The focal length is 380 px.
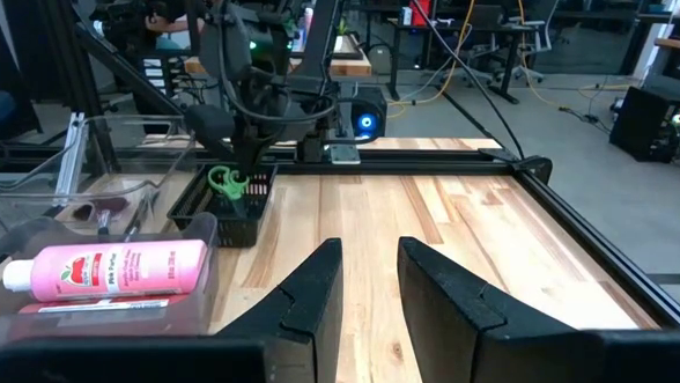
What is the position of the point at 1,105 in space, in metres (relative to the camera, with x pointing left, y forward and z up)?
(1.847, 2.051, 0.466)

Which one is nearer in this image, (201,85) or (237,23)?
(237,23)

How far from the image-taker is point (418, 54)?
4509 millimetres

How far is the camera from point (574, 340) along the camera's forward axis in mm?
36

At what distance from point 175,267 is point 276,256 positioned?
6.21 inches

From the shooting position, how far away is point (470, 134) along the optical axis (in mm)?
3225

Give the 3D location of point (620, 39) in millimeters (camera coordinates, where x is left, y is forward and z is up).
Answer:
(-3392, 4514, 1832)

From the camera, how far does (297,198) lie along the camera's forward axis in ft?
1.967

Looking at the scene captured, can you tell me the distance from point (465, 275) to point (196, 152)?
628mm

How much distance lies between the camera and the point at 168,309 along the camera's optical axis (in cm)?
31.7

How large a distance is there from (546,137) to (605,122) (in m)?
0.808

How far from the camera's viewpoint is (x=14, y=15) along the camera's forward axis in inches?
118.39

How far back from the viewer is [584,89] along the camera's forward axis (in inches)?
178.51

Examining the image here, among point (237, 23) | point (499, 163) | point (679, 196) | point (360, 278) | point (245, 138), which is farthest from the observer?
point (679, 196)

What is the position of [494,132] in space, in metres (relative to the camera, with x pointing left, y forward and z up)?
(-1.325, 3.231, 0.506)

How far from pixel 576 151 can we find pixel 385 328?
3358mm

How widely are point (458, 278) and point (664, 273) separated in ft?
7.570

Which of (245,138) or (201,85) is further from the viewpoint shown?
(201,85)

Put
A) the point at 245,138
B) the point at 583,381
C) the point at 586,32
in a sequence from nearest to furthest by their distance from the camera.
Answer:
the point at 583,381 < the point at 245,138 < the point at 586,32

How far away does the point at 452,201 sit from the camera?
59.9cm

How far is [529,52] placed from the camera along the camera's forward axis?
14.732 ft

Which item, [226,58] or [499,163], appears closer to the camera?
[226,58]

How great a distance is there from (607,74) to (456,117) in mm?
2629
